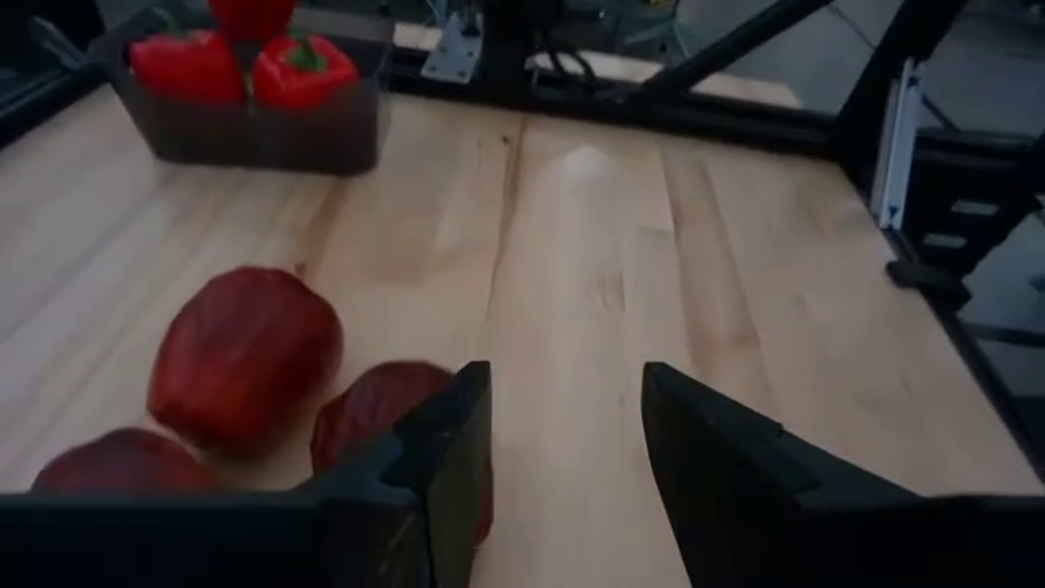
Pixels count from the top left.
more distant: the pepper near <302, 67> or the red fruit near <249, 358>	pepper
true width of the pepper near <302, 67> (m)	0.074
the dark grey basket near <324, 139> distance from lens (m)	0.416
